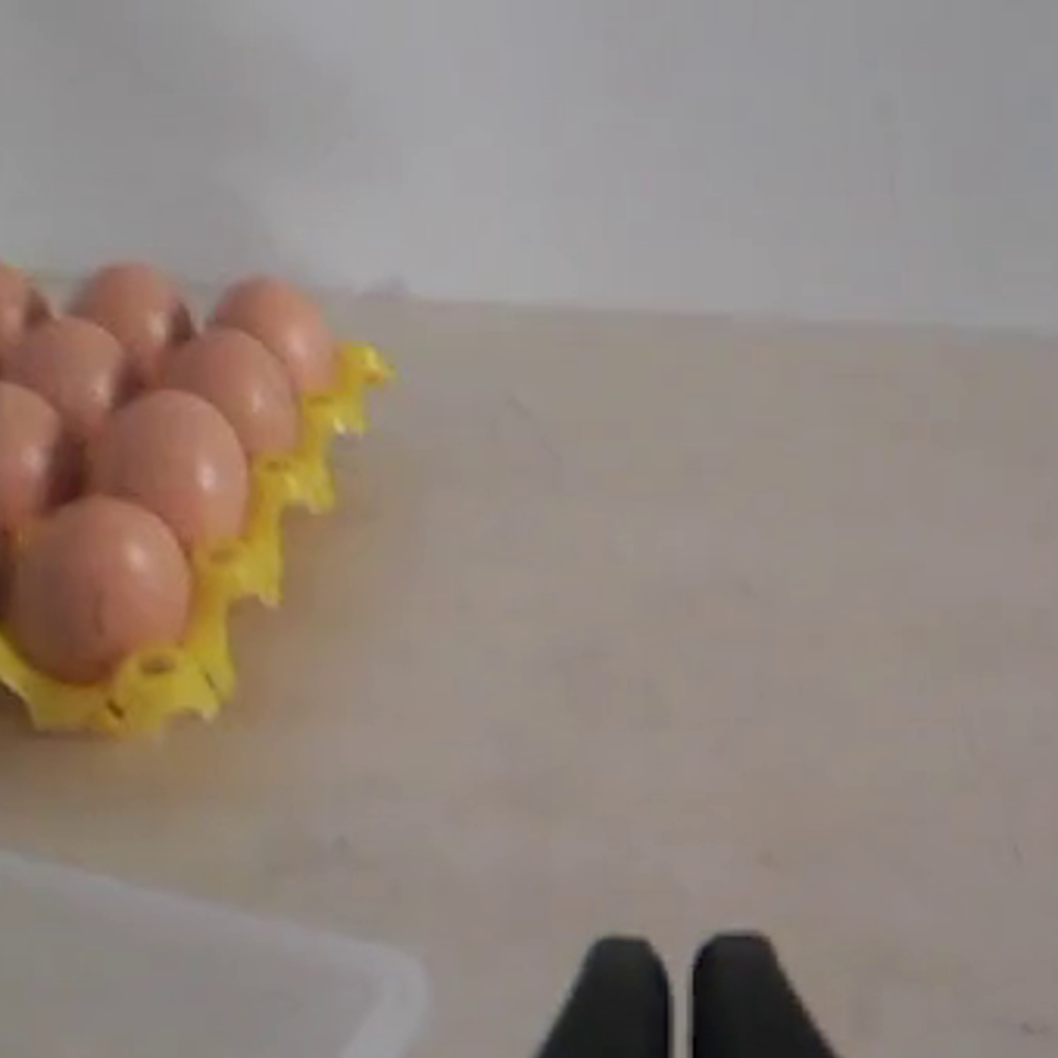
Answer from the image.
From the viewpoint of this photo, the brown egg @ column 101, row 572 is 39 centimetres away.
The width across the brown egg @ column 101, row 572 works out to 5 centimetres.
